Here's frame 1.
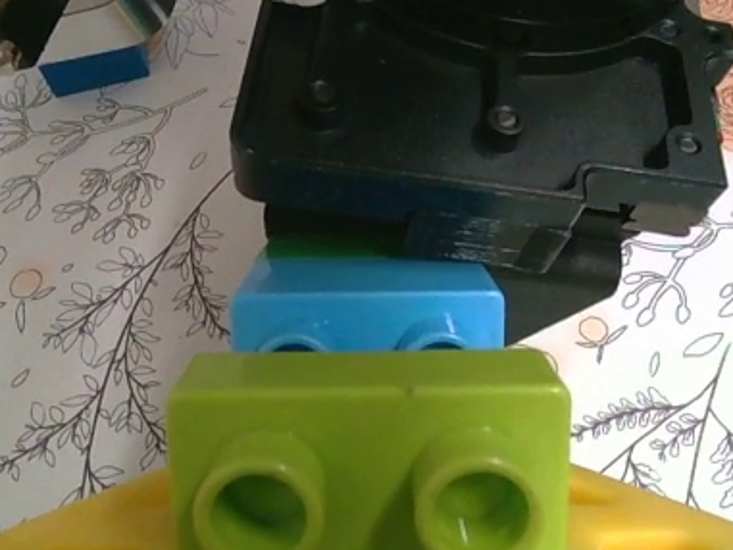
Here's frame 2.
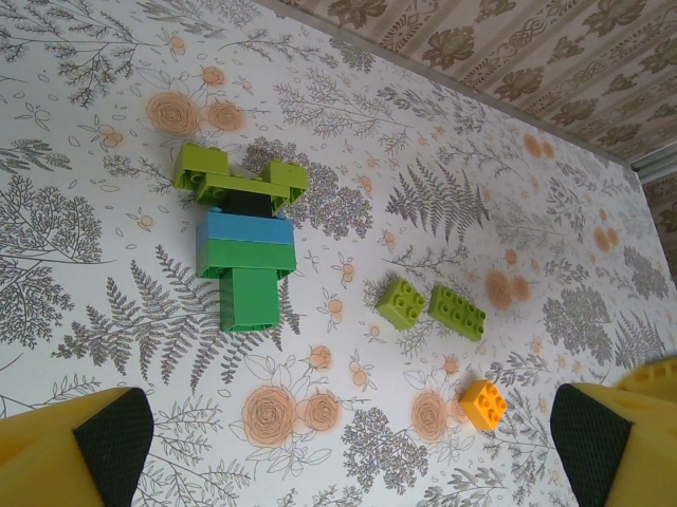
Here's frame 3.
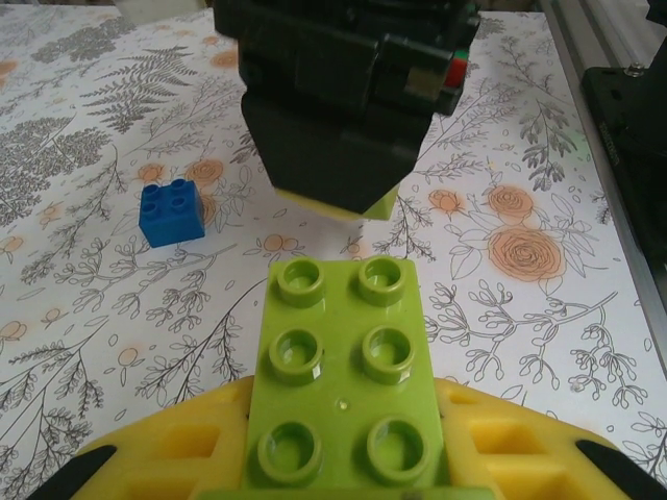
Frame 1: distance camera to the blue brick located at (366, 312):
9 cm
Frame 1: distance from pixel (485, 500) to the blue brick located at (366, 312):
3 cm
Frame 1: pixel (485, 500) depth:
7 cm
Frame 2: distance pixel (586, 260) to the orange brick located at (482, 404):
34 cm
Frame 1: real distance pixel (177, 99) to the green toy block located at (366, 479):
19 cm
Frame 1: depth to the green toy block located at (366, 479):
7 cm
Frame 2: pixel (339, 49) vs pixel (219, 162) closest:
Pixel (219, 162)
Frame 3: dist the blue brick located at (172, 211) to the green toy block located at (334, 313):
18 cm
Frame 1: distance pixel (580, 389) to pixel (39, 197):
16 cm
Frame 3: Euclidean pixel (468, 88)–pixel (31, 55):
45 cm
